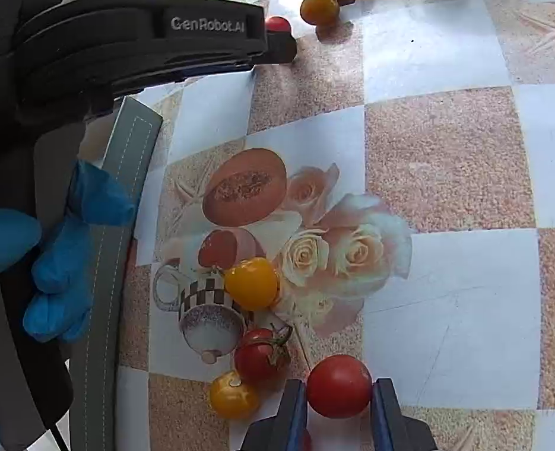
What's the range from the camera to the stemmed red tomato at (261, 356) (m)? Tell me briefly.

Maybe 0.130 m.

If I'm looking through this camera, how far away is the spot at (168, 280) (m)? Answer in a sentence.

I'd estimate 0.199 m.

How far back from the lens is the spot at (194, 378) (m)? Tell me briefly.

About 0.172 m from the camera.

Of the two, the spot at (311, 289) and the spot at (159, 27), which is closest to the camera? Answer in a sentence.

The spot at (159, 27) is closer.

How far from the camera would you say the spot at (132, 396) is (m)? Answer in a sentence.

It's roughly 0.199 m from the lens.

